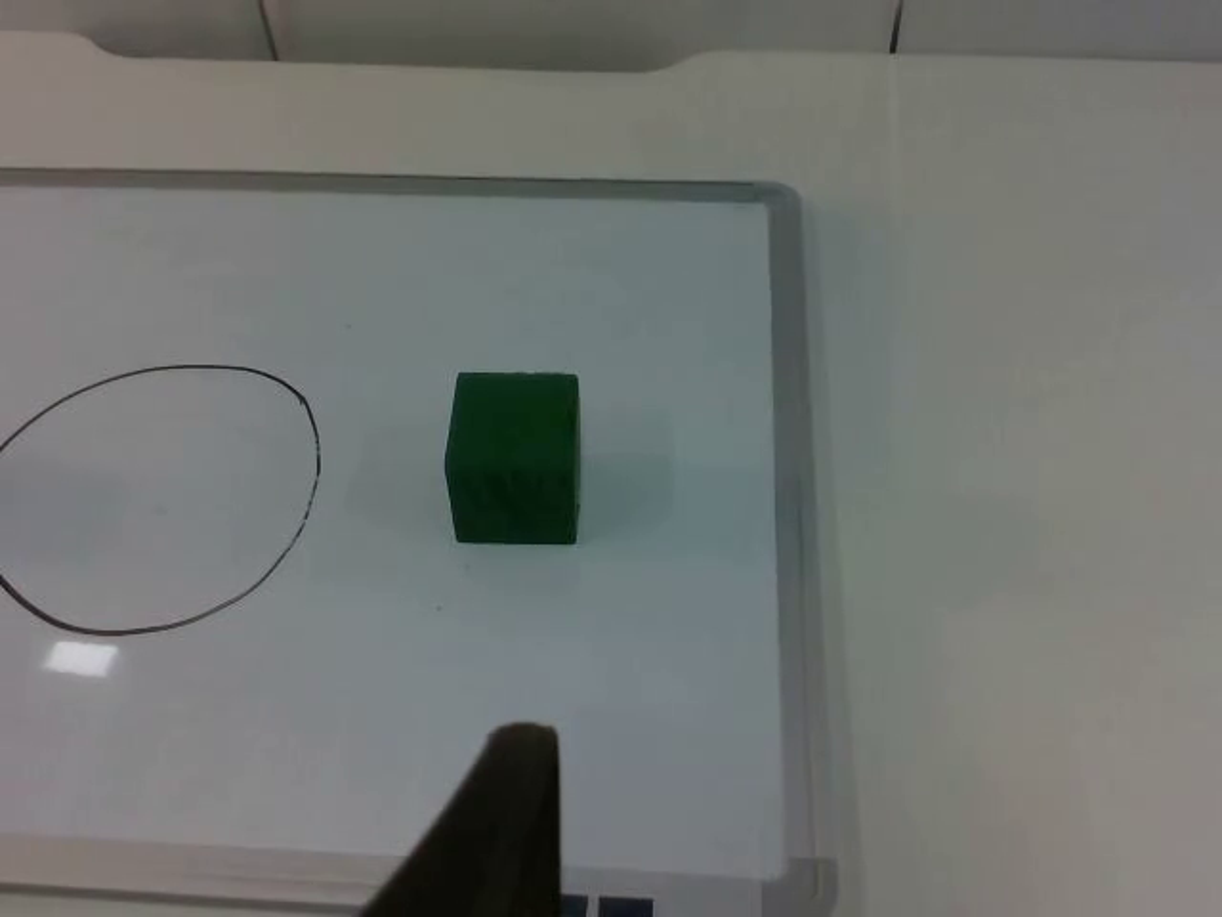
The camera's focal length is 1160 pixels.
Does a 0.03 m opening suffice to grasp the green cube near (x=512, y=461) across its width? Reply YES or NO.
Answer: NO
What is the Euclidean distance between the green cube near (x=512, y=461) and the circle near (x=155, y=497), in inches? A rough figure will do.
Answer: 7 in
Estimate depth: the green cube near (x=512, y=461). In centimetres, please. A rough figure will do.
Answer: 43 cm
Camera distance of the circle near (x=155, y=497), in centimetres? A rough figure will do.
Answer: 50 cm
